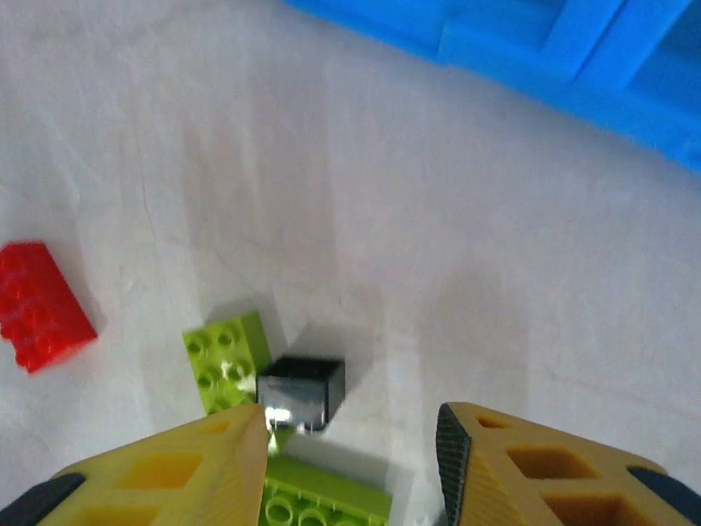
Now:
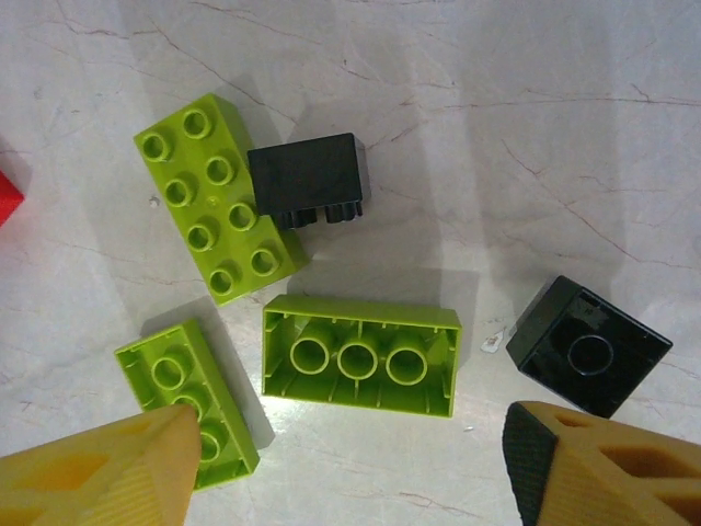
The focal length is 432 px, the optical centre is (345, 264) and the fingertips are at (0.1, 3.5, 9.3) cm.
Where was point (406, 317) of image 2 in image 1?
[351, 503]
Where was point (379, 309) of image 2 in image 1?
[335, 487]
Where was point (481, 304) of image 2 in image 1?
[414, 494]
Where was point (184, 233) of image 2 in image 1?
[205, 407]
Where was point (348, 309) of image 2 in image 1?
[312, 482]
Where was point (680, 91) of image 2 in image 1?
[576, 375]
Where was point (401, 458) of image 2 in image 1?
out of view
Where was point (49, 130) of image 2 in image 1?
[125, 296]
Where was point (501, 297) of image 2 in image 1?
[431, 491]
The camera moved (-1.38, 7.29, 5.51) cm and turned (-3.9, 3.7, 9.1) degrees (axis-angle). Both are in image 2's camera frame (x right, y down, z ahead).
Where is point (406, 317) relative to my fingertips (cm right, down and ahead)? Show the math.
Match in image 1: (351, 503)
Lens distortion: small
Without the rotation = (351, 503) rotated by (3.9, -3.7, -9.1) degrees = (358, 464)
Parallax in y = 464 − 317 = 147 px
Pixels from centre = 464 − 264 = 200 px
Depth = (focal length × move down − pixels from centre × move ahead) / parallax = (432 × 7.29 − 200 × 5.51) / 147 = (3149.28 − 1102) / 147 = 2047.28 / 147 = 13.9 cm
Right of the camera = (x − centre x) × depth / focal length = (406 − 345) × 13.9 / 432 = 2.0 cm
Down from the camera = (y − centre y) × depth / focal length = (317 − 264) × 13.9 / 432 = 1.7 cm
Offset = (right, down, depth) − fingertips = (2.0, 1.7, 13.9) − (0.1, 3.5, 9.3) = (1.9, -1.8, 4.6) cm
Between the fingers? no
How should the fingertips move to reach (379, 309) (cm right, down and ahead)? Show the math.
Match in image 1: (335, 487)
Lens distortion: small
Without the rotation = (335, 487) rotated by (3.9, -3.7, -9.1) degrees = (340, 452)
Parallax in y = 452 − 309 = 143 px
Pixels from centre = 452 − 264 = 188 px
Depth = (focal length × move down − pixels from centre × move ahead) / parallax = (432 × 7.29 − 188 × 5.51) / 143 = (3149.28 − 1035.88) / 143 = 2113.4 / 143 = 14.8 cm
Right of the camera = (x − centre x) × depth / focal length = (379 − 345) × 14.8 / 432 = 1.2 cm
Down from the camera = (y − centre y) × depth / focal length = (309 − 264) × 14.8 / 432 = 1.5 cm
Offset = (right, down, depth) − fingertips = (1.2, 1.5, 14.8) − (0.1, 3.5, 9.3) = (1.1, -2.0, 5.5) cm
Between the fingers? no
